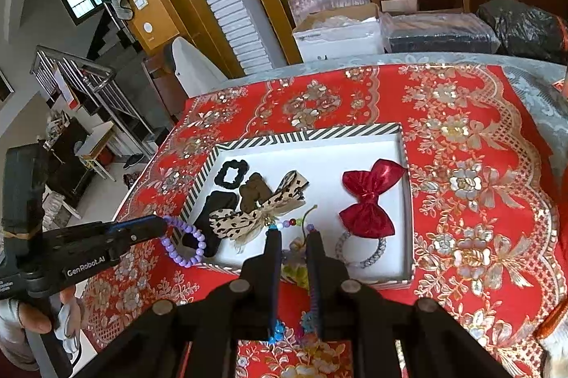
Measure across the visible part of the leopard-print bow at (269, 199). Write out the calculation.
Real size ≈ 14.4 cm
Opposite edges: (220, 237), (302, 175)
Size in pixels = √((302 − 220)² + (237 − 175)²) = 103 px
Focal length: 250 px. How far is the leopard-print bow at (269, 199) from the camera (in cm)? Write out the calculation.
Depth = focal length × real size / size in pixels = 250 × 14.4 / 103 = 35.0 cm
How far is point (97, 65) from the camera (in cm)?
165.3
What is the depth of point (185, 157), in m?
0.552
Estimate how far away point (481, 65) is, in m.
0.396
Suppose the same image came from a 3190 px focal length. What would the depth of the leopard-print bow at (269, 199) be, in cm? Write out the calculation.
Depth = focal length × real size / size in pixels = 3190 × 14.4 / 103 = 446.0 cm
